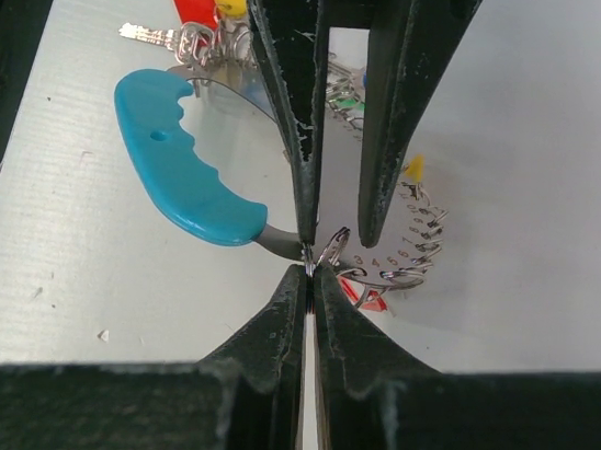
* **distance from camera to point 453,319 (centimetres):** 26.5
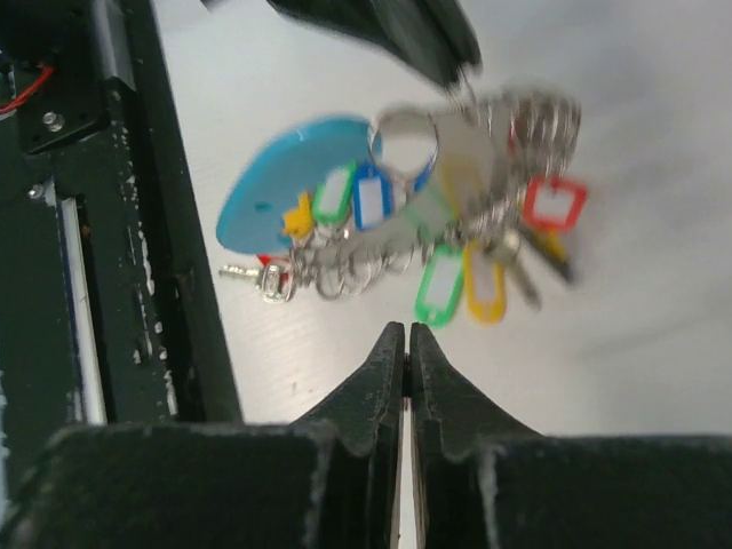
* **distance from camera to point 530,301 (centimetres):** 26.5
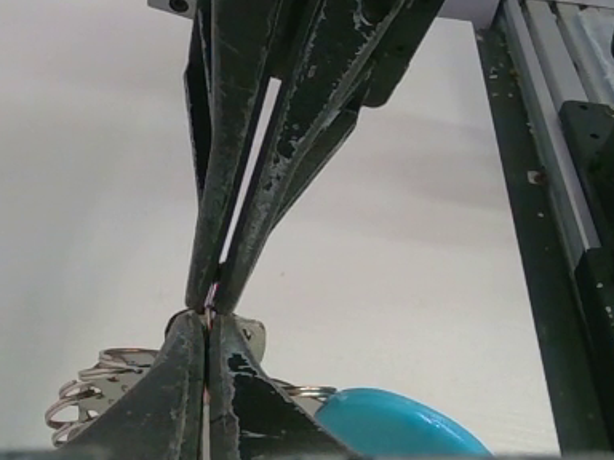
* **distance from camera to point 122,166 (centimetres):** 44.7
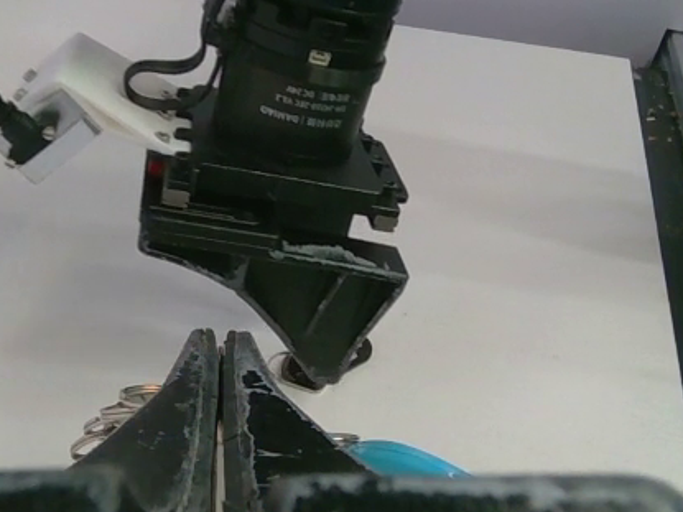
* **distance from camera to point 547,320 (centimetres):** 40.4
